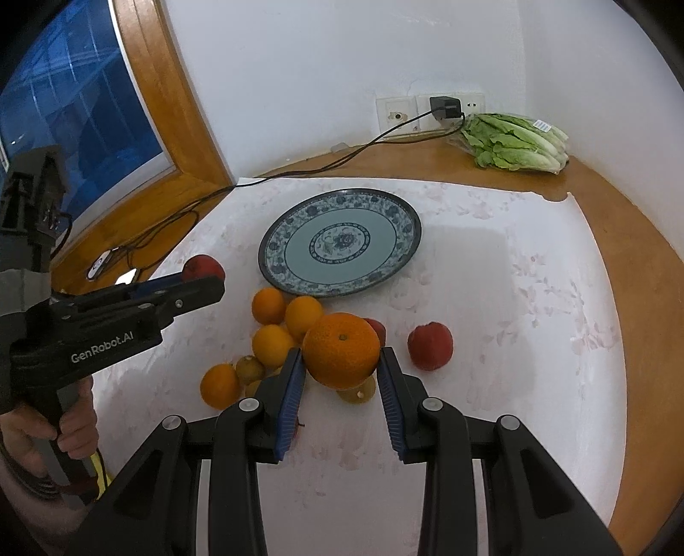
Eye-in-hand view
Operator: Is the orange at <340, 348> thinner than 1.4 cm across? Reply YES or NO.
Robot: NO
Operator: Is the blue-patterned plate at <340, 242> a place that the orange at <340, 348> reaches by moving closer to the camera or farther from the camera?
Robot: farther
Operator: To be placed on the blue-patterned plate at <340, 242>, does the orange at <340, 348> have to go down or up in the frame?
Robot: up
